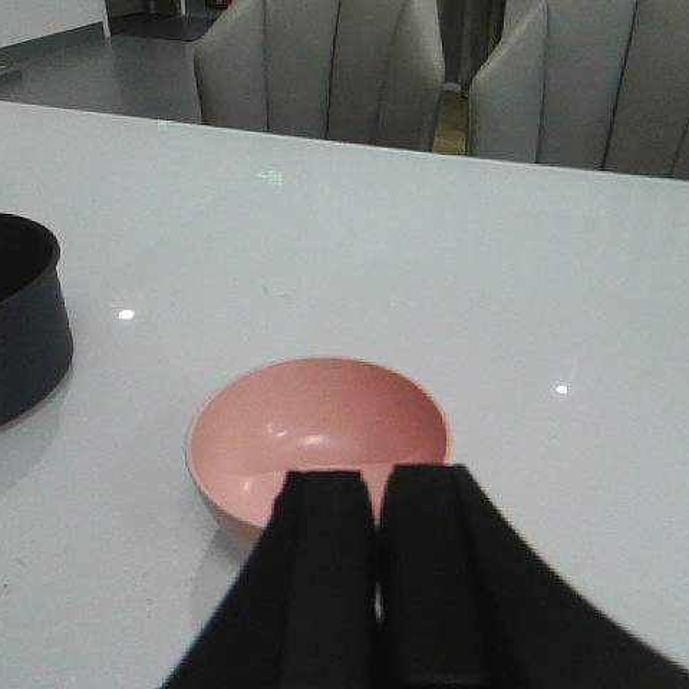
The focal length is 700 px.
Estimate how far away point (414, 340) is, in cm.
53.1
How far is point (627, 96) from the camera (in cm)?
118.4
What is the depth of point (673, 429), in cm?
45.1
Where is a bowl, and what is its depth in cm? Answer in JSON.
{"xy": [309, 412], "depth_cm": 41.0}
